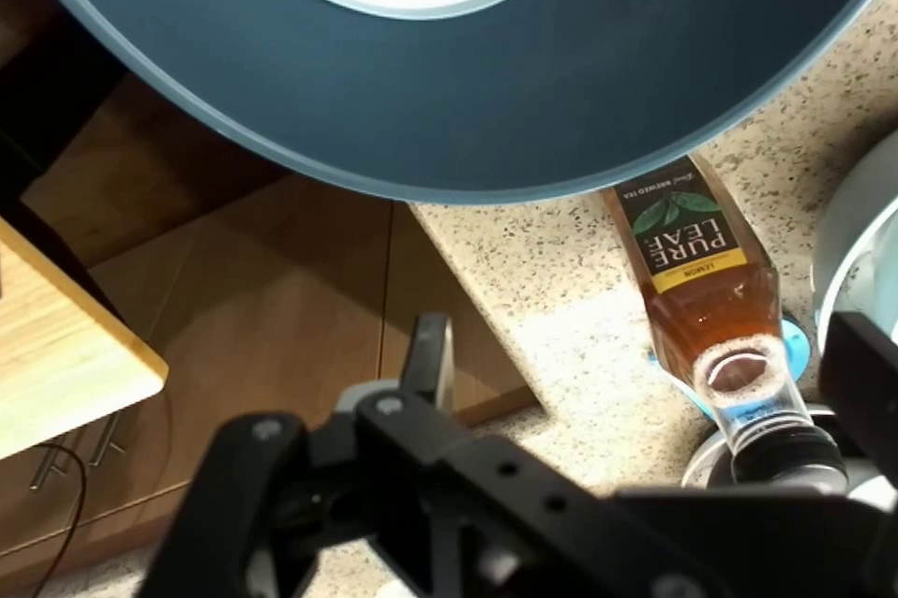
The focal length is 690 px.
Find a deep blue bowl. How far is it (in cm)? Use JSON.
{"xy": [528, 100], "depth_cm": 29.4}
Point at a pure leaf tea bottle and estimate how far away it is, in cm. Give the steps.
Pixel: (702, 266)
Endpoints: (659, 359), (780, 317)
Apparent span = √((780 - 659)² + (359 - 317)²) = 128 px
Actual span ≈ 6.0 cm
Distance = focal length × actual span / apparent span = 690 × 6.0 / 128 = 32.3 cm
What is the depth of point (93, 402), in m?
0.574
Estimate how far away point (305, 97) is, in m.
0.267
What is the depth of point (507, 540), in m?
0.083
